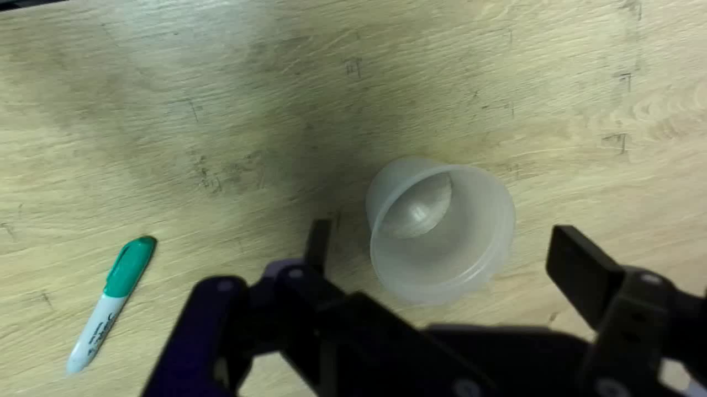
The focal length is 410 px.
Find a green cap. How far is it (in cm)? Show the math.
Location: (136, 252)
Edge pixels: (114, 296), (144, 236)
Span in the image = sqrt((144 - 114)**2 + (296 - 236)**2) = 67 px
Real span ~ 5.3 cm
Depth = focal length * real span / span in the image = 410 * 5.3 / 67 = 32.4 cm
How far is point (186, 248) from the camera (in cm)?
34.0
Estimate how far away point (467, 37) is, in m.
0.33
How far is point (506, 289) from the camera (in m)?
0.46
